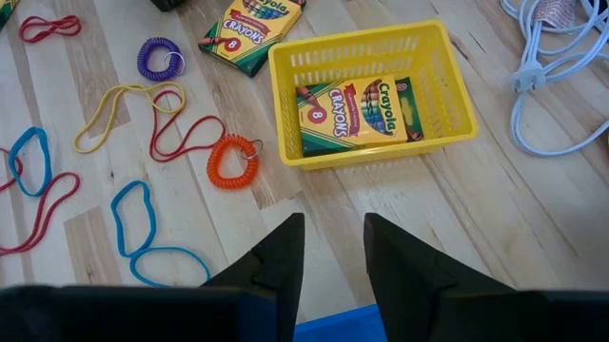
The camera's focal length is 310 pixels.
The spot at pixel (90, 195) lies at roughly 300 millimetres from the camera.
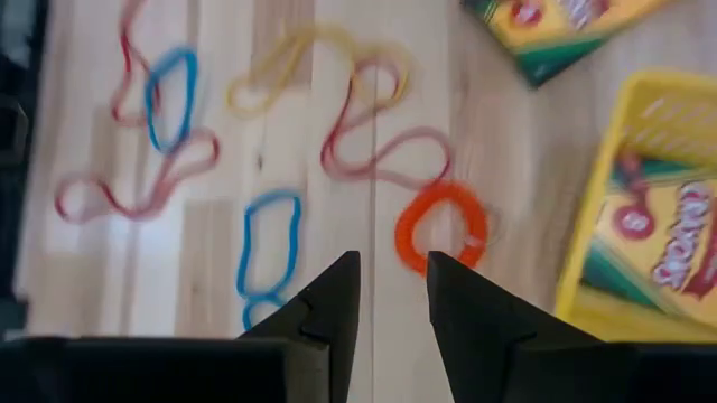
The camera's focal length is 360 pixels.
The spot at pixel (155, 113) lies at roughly 264 millimetres from the camera.
